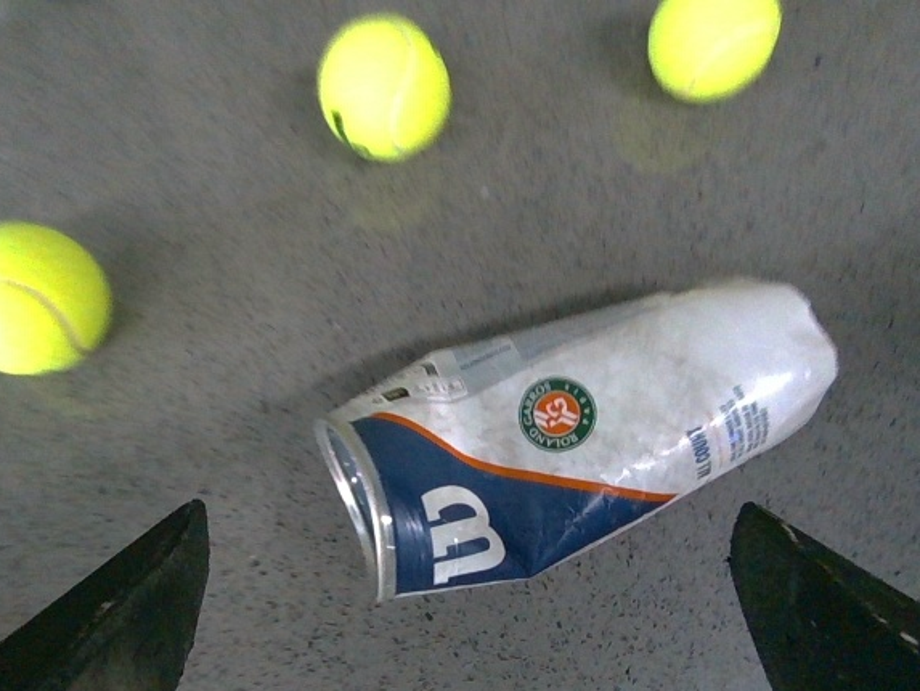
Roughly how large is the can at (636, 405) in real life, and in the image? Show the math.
Real size ≈ 20.9 cm
Edge pixels: (350, 514), (825, 334)
Apparent size = √((825 - 350)² + (514 - 334)²) = 508 px
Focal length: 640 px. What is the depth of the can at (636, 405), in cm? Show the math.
Distance from the camera = focal length · real size / apparent size = 640 · 20.9 / 508 = 26.3 cm
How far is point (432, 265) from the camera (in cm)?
33.8
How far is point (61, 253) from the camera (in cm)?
28.1
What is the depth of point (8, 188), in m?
0.35
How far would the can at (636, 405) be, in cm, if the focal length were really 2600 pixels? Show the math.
Distance from the camera = focal length · real size / apparent size = 2600 · 20.9 / 508 = 107.0 cm
